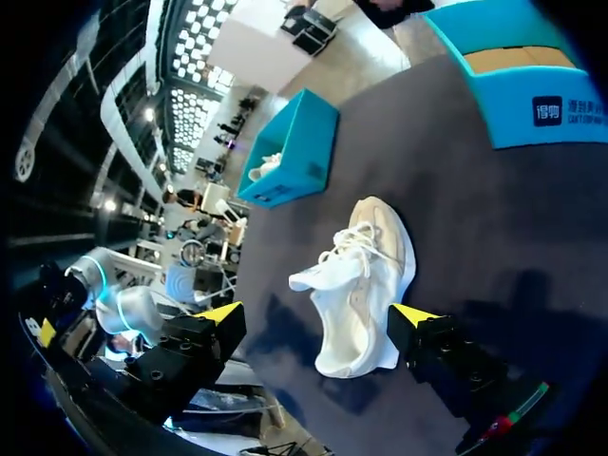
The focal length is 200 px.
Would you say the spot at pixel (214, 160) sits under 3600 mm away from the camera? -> No
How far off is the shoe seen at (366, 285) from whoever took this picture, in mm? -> It's roughly 232 mm from the lens.
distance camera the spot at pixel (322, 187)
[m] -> Its depth is about 0.510 m.
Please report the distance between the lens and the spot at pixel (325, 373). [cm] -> Around 20.8 cm.
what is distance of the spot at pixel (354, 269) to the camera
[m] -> About 0.234 m from the camera.
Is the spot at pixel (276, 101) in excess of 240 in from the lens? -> No
